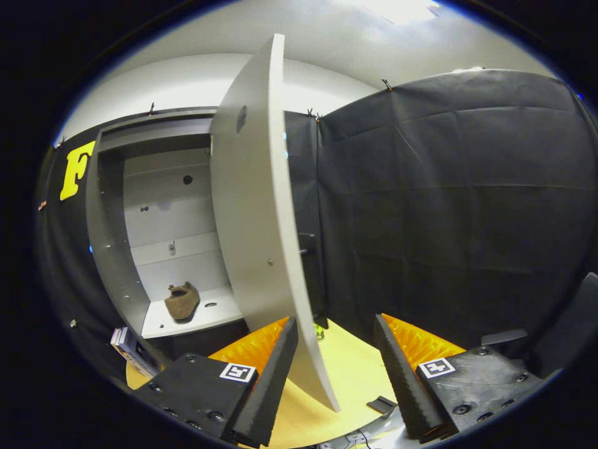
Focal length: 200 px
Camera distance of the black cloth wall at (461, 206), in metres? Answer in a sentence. The black cloth wall at (461, 206) sits 0.555 metres from the camera.
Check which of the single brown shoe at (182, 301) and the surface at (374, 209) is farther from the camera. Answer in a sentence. Comparing the surface at (374, 209) and the single brown shoe at (182, 301), the more distant object is the surface at (374, 209).
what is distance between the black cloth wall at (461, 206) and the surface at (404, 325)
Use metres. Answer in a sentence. Measured in 3D, the distance from the black cloth wall at (461, 206) to the surface at (404, 325) is 0.692 metres.
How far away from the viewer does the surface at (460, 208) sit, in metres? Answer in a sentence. Relative to the camera, the surface at (460, 208) sits at a depth of 0.557 metres.
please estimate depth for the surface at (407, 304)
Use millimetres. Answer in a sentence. The estimated depth of the surface at (407, 304) from the camera is 771 millimetres.
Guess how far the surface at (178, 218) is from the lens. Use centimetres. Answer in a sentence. The range from the camera to the surface at (178, 218) is 65.3 centimetres.
